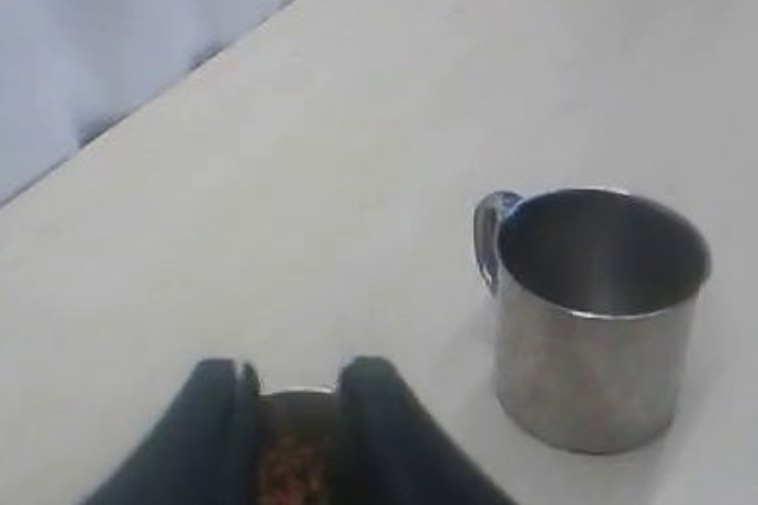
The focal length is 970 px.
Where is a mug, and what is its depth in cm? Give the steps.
Position in the image: (595, 275)
Edges: (592, 188), (592, 452)
Apparent size = 452 - 188 = 264 px
Actual size ≈ 11.0 cm
Distance from the camera = focal length * actual size / apparent size = 970 * 11.0 / 264 = 40.4 cm
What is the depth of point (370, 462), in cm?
9.1
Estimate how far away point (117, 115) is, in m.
0.655
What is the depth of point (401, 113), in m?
0.633
